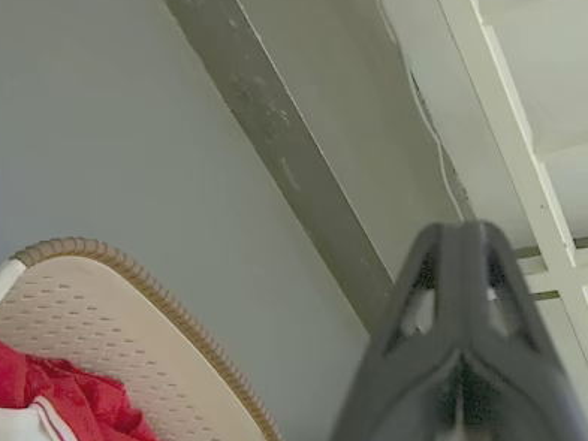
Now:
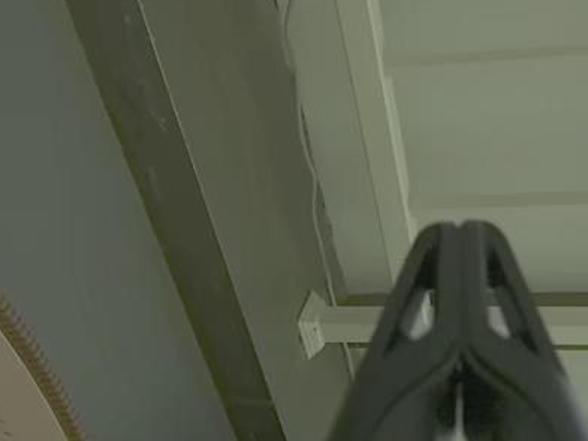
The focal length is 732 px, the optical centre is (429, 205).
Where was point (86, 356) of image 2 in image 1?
[256, 344]
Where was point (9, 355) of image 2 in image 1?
[183, 345]
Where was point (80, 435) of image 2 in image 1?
[259, 411]
